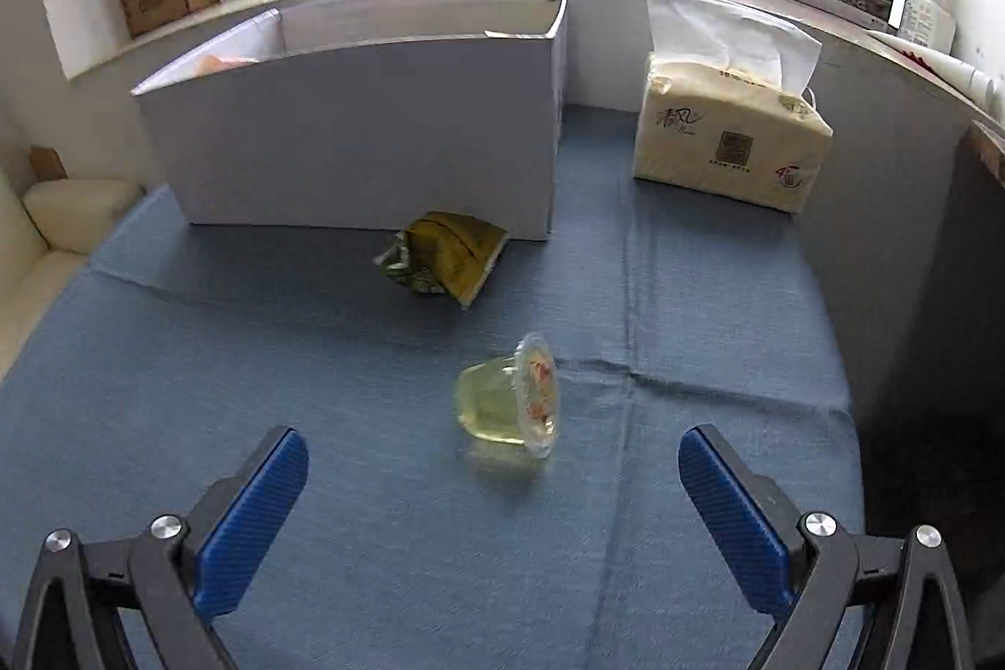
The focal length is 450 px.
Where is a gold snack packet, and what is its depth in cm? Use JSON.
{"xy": [442, 253], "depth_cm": 21.4}
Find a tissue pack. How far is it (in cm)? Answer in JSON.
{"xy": [717, 131], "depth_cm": 25.3}
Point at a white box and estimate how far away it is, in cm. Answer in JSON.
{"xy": [377, 108], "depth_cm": 21.2}
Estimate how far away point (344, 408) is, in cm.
19.3
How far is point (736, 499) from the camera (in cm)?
7.5
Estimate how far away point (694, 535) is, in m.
0.14
